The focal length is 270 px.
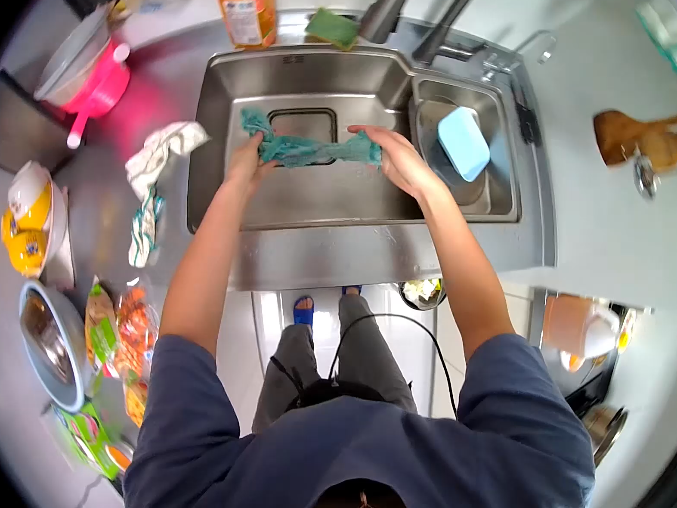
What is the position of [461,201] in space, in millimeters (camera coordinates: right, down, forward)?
(285, -124, 565)

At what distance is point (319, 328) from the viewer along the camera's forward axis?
2.00 metres

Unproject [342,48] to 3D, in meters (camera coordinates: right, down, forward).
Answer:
(-0.002, -0.444, 0.446)

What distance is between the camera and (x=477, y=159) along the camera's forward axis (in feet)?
1.85

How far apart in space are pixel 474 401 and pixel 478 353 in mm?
67

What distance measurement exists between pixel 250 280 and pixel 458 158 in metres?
0.55

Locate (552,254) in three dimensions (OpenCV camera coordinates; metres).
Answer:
(0.513, 0.003, 0.485)

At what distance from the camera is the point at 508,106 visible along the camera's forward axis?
19.62 inches

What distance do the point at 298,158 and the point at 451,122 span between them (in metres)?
0.38

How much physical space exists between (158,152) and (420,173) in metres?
0.47

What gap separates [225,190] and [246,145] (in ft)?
0.29

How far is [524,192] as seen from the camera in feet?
1.69

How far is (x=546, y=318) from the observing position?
20.23 inches

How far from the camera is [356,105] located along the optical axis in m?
0.65

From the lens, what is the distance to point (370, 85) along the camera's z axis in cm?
60.1

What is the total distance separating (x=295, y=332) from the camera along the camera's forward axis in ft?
2.67

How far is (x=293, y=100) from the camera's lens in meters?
0.63
